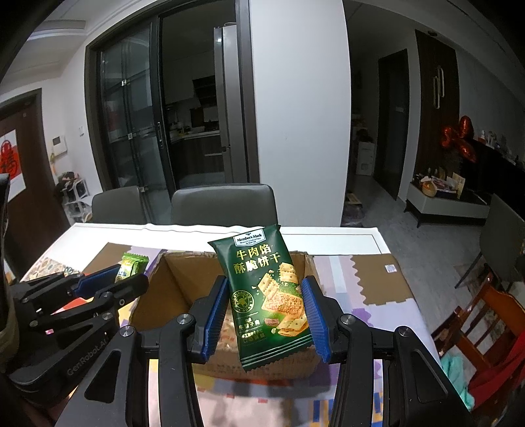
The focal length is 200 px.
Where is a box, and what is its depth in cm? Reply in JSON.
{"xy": [181, 278], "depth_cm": 32.2}
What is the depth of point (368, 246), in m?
0.52
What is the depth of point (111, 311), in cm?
8.7
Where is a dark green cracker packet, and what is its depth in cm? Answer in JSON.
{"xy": [272, 329], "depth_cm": 10.1}
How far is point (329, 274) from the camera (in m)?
0.45
